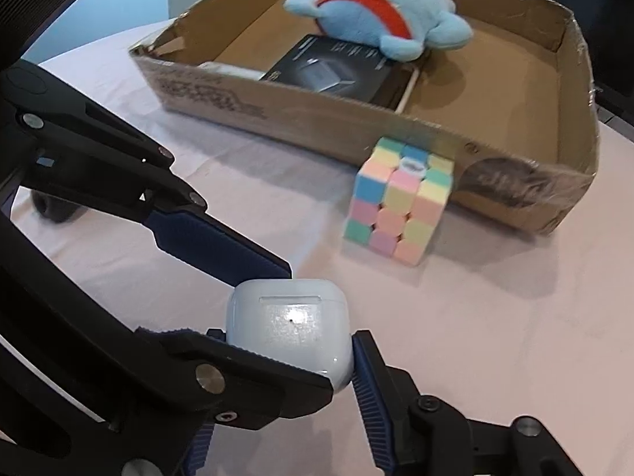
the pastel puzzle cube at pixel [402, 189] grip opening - 58 millimetres
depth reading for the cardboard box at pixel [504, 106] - 313 millimetres
